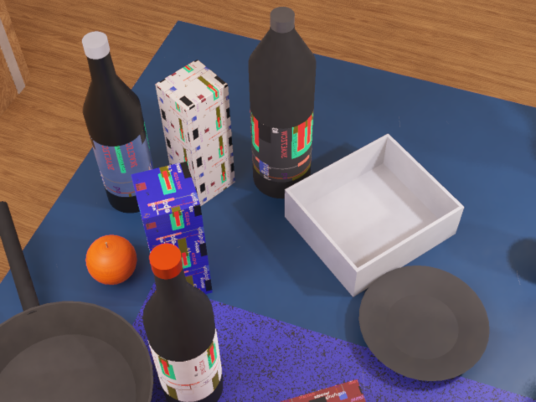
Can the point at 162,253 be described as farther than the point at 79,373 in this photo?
No

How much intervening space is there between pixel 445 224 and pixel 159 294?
46.3cm

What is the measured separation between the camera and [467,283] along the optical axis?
1055 millimetres

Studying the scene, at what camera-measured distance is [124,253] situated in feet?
3.362

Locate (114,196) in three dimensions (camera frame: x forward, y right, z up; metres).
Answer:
(1.109, -0.223, 0.007)

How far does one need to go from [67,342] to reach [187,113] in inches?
13.36

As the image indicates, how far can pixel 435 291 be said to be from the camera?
1039mm

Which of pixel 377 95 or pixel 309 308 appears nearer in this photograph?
pixel 309 308

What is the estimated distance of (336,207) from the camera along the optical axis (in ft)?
3.716

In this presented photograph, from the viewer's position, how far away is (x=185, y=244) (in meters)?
0.941

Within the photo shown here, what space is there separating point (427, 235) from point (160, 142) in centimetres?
44.8

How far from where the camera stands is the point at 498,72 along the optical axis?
7.131 ft

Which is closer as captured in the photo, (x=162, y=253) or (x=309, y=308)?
(x=162, y=253)

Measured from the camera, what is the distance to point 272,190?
113.5 cm

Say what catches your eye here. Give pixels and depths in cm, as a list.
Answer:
- bottle [114, 126]: 98.5 cm
- bin [371, 213]: 112.6 cm

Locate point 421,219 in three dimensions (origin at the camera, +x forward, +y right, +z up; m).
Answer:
(1.118, 0.225, -0.026)

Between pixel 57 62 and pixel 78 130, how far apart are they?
28.5 cm

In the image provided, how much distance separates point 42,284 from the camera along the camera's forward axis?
3.485 feet
